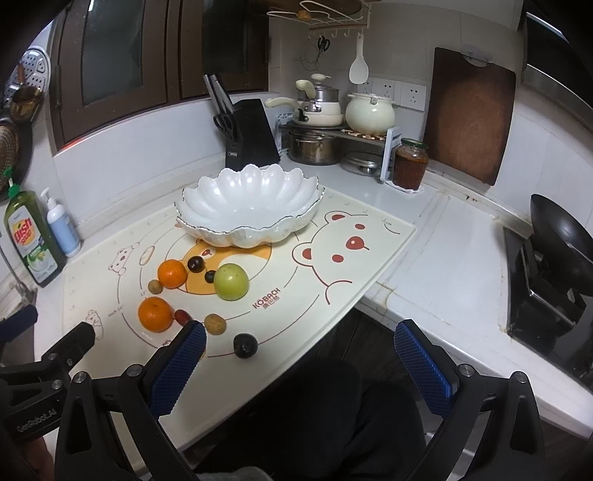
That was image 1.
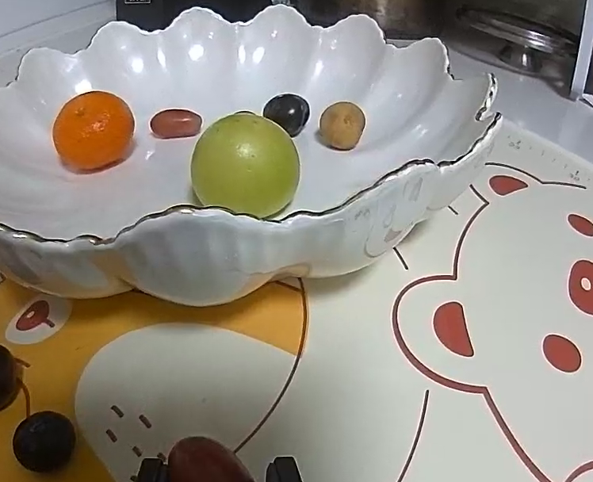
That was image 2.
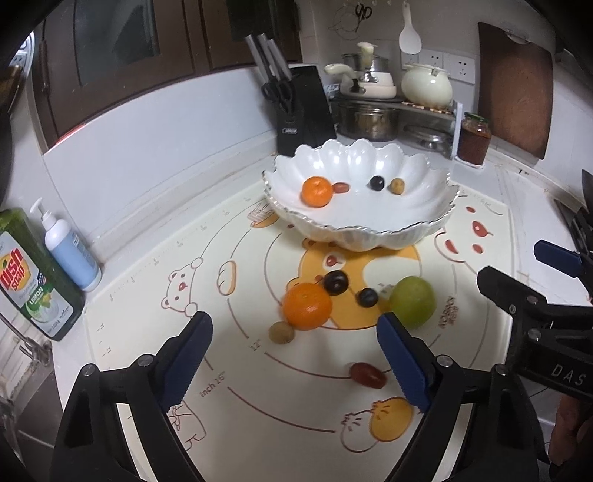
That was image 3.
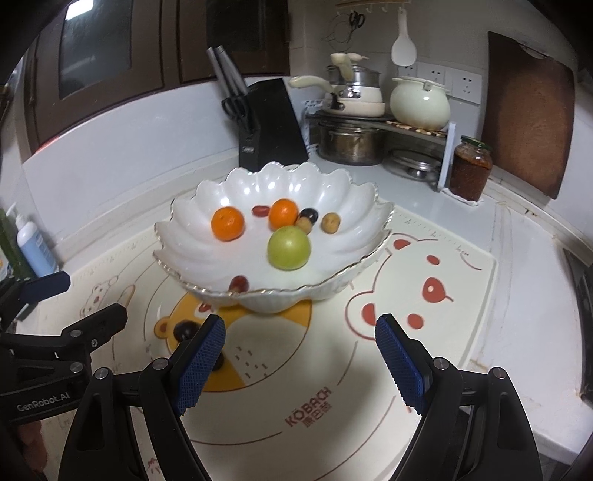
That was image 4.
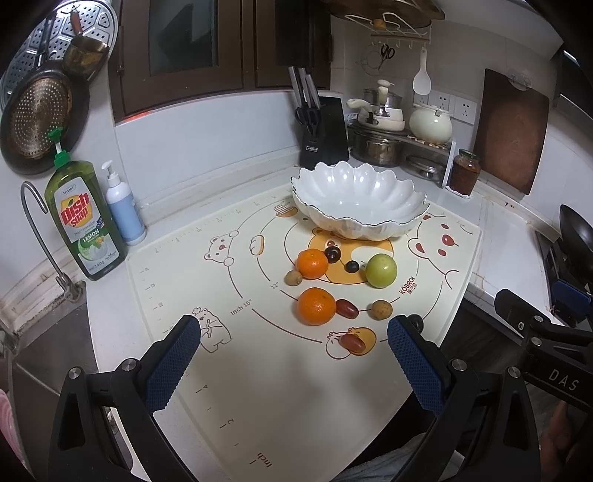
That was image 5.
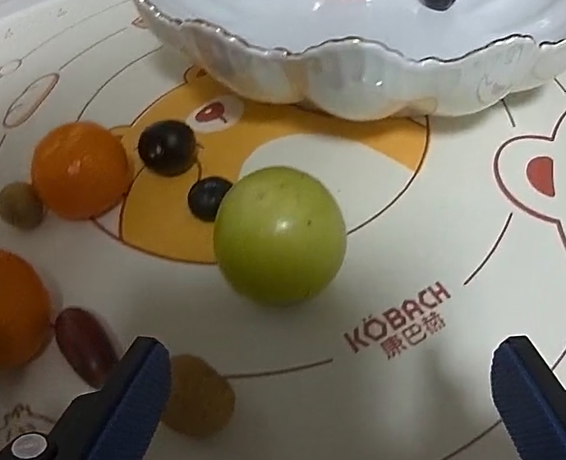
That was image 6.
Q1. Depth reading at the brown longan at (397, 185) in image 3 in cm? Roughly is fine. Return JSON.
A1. {"value_cm": 34}

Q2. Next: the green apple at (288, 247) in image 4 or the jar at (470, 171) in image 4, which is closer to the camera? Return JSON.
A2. {"value": "green apple"}

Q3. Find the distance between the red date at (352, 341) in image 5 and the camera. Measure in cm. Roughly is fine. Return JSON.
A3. {"value_cm": 24}

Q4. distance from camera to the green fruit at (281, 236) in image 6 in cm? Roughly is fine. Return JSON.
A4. {"value_cm": 17}

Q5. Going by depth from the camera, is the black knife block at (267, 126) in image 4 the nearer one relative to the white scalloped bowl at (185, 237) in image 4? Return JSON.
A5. {"value": false}

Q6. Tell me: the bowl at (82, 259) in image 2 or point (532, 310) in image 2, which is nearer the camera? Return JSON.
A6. {"value": "bowl at (82, 259) in image 2"}

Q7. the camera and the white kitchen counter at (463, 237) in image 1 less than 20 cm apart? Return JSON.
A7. {"value": false}

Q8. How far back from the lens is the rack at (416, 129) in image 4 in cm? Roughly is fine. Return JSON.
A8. {"value_cm": 42}

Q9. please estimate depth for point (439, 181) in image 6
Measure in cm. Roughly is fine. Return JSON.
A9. {"value_cm": 23}

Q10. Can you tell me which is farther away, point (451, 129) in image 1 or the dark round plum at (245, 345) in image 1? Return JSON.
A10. {"value": "point (451, 129) in image 1"}

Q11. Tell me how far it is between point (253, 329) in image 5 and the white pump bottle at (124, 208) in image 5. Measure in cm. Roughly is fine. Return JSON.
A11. {"value_cm": 34}

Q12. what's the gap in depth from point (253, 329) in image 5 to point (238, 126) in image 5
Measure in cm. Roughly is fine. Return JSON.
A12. {"value_cm": 25}

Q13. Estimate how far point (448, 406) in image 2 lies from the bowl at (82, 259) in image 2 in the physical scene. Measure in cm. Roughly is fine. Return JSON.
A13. {"value_cm": 13}

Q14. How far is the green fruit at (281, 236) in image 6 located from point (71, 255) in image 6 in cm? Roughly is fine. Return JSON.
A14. {"value_cm": 10}

